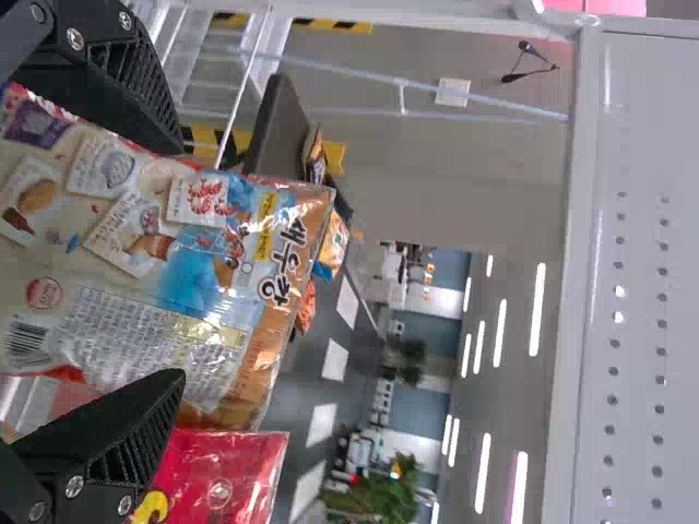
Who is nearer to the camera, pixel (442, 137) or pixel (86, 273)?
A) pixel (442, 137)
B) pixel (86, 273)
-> B
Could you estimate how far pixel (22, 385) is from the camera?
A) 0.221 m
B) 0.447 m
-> A
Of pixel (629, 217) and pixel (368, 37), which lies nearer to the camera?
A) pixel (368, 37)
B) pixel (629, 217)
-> B
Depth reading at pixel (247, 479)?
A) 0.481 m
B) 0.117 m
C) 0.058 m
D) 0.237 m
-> D
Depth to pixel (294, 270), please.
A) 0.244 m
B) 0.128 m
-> A
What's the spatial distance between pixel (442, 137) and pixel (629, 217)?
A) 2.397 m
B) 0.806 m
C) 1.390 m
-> C
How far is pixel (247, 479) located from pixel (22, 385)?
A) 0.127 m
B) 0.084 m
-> A
